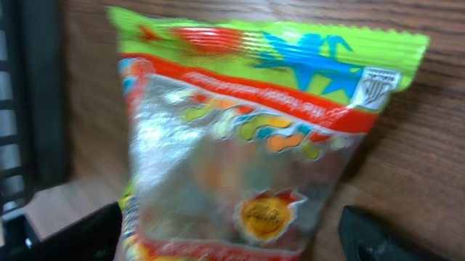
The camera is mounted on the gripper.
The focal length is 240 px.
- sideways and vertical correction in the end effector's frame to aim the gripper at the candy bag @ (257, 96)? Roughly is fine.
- right: 1 cm and up: 5 cm
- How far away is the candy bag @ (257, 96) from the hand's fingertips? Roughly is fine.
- 5 cm
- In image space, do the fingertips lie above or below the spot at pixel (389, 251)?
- above
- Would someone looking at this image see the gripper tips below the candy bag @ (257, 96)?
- yes
